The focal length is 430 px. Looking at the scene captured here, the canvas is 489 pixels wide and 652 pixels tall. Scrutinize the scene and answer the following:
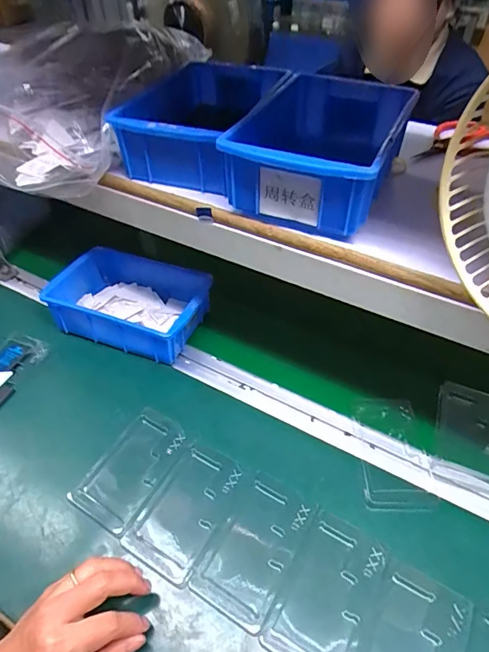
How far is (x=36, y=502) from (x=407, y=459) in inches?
22.20

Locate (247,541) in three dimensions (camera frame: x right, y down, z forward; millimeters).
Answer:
(2, 209, 416)

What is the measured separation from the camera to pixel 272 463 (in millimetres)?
471

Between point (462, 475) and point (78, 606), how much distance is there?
15.25 inches

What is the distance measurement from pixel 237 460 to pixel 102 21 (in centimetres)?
59.9

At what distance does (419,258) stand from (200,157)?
240 mm

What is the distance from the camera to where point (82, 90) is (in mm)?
458

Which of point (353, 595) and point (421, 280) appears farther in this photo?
point (353, 595)

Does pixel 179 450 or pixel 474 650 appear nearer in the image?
pixel 474 650

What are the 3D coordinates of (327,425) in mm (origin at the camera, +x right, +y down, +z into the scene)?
(99, 119, 512)

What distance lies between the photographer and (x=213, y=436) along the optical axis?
49.3cm

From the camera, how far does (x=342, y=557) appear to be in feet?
1.328

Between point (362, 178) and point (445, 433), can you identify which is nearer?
point (362, 178)

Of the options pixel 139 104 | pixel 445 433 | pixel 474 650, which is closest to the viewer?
pixel 474 650

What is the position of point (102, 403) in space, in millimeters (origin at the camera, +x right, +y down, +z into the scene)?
(-205, 112, 622)

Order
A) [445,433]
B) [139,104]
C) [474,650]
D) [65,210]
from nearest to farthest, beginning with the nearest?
[474,650] < [139,104] < [445,433] < [65,210]

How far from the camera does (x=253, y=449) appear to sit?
482mm

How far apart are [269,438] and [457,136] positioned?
35.3 centimetres

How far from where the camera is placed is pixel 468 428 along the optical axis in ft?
1.641

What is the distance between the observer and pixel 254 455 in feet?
1.564

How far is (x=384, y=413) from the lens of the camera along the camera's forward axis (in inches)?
20.14

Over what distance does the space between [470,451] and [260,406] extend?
0.800 feet

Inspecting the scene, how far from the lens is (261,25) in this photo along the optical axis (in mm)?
1112
